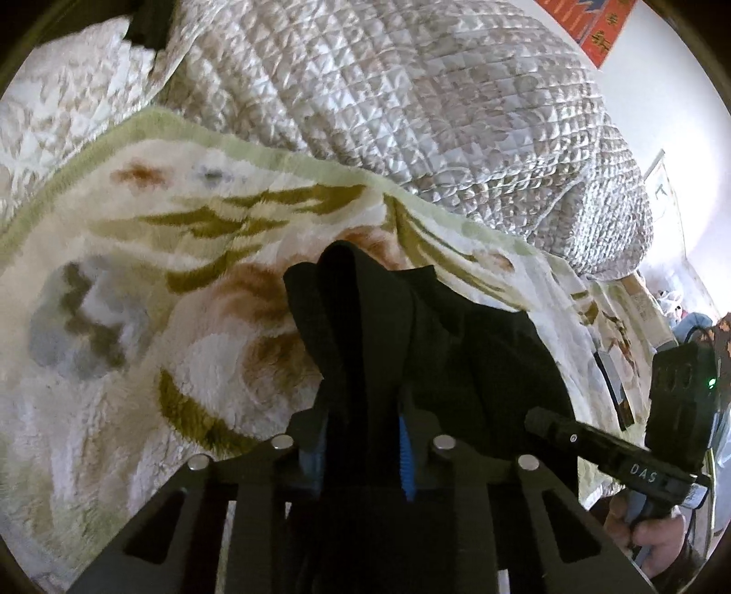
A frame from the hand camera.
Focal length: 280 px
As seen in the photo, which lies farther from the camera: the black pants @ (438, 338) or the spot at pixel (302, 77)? spot at pixel (302, 77)
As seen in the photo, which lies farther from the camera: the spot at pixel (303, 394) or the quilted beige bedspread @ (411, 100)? quilted beige bedspread @ (411, 100)
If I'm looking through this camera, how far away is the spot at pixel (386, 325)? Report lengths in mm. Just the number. 136
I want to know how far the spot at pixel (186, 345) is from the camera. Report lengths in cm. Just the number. 13.9
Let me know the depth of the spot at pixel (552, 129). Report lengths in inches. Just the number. 13.2
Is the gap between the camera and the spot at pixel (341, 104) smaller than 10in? No
